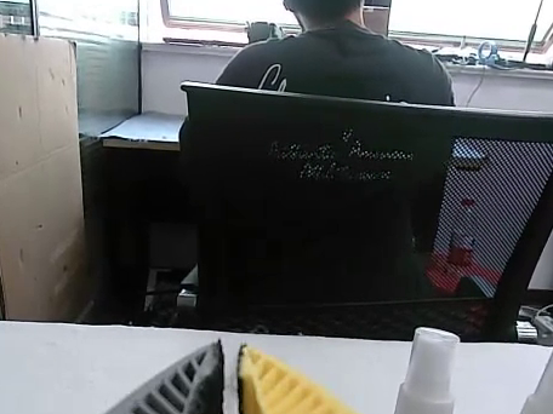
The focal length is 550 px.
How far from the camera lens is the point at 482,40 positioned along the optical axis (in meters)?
2.298

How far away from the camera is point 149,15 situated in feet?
7.050

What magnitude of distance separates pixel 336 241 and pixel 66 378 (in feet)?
1.271

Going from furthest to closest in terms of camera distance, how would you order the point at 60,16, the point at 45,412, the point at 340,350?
the point at 60,16 → the point at 340,350 → the point at 45,412

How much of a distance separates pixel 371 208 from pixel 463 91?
64.92 inches

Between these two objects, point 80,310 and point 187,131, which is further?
point 80,310

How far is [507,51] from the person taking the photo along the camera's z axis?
2.287 m

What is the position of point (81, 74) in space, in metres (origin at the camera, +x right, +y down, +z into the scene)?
(-0.518, -0.352, 1.476)

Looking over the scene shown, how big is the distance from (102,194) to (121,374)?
1.256 m

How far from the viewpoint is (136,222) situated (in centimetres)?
197.0

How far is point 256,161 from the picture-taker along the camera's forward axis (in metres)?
0.653

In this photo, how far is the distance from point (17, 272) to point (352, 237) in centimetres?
72.8

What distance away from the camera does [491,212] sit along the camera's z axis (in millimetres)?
698

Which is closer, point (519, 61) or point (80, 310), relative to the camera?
point (80, 310)

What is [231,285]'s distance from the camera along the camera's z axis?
2.442 ft

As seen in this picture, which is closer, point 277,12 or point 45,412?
point 45,412

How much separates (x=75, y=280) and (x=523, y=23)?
6.485 ft

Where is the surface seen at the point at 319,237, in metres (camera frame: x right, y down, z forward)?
(0.056, 0.040, 0.707)

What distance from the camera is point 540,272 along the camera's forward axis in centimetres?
231.6

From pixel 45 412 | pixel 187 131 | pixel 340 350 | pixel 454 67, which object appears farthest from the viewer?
pixel 454 67

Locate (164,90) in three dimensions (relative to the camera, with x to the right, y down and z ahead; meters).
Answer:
(-0.423, -0.439, 2.087)

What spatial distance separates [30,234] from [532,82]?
6.114 feet

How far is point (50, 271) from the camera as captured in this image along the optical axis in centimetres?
123.7
